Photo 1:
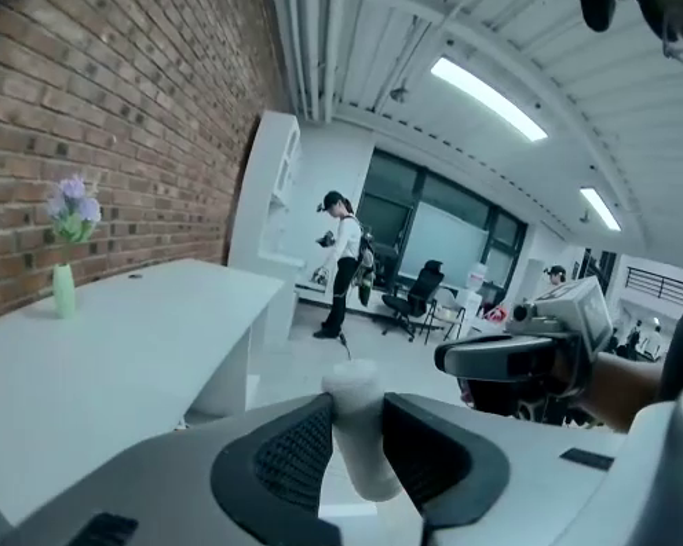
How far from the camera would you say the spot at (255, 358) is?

Around 1.26 metres.

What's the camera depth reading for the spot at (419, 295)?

I'd estimate 2.93 metres.

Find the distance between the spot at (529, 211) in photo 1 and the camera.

About 3.29 metres from the camera.

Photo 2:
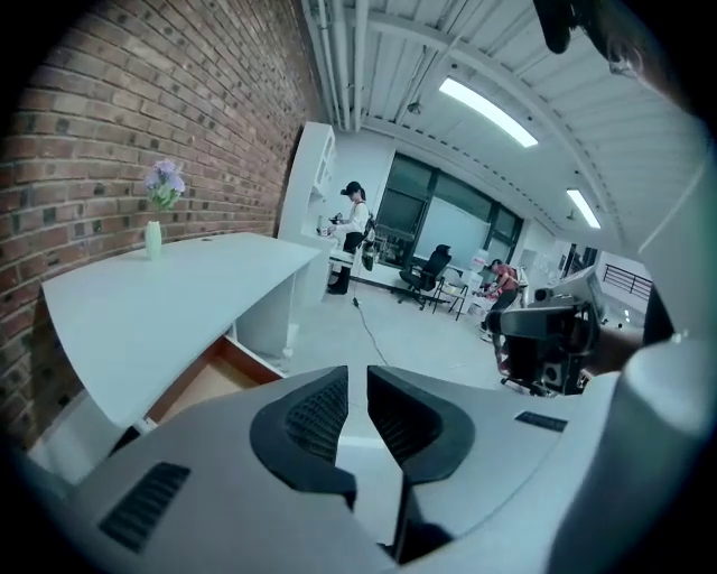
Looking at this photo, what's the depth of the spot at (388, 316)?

I'd say 2.29 metres.

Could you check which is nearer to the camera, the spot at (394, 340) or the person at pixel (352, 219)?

The spot at (394, 340), by the look of it.

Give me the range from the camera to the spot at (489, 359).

Approximately 1.81 metres.

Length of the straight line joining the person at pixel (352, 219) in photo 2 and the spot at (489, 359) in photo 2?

Best guess: 2.64 metres.

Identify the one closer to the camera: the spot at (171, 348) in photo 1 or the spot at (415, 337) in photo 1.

The spot at (171, 348) in photo 1 is nearer the lens.

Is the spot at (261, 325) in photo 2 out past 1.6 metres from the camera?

nope

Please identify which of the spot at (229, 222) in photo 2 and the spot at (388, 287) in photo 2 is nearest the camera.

The spot at (229, 222) in photo 2, it seems.

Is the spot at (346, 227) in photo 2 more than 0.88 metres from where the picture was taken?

yep

